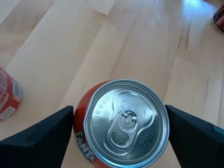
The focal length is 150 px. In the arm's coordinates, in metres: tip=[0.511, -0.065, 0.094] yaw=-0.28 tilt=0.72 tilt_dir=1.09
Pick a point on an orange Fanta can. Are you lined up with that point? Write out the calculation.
Orange Fanta can: at (126, 123)
Where the gripper would land if lowered vertically: (116, 111)
Error right in the image ≈ 0.003 m
Error up in the image ≈ -0.010 m
Image right, in the arm's axes = (cos(yaw), sin(yaw)) = (cos(-0.28), sin(-0.28)) = (0.961, -0.276)
Image up, in the arm's axes = (-sin(yaw), cos(yaw)) = (0.276, 0.961)
Move = error right × image right + error up × image up = 0.003 × (0.961, -0.276) + (-0.010) × (0.276, 0.961) = (0.000, -0.010) m
Target = tip + move = (0.511, -0.065) + (0.000, -0.010) = (0.511, -0.075) m
Length of the move = √(0.000² + (-0.010)²) = 0.010 m
Lined up (within 0.02 m)? 0.010 < 0.02, so yes
